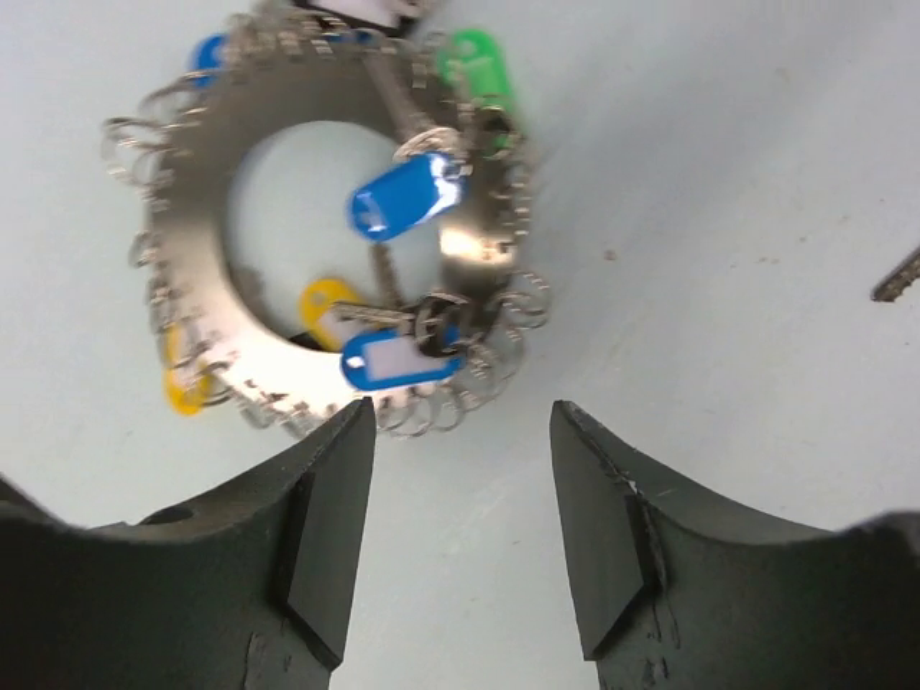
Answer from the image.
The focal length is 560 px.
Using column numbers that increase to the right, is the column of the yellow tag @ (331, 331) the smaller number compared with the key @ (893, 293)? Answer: yes
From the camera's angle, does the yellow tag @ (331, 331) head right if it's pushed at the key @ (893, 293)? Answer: yes
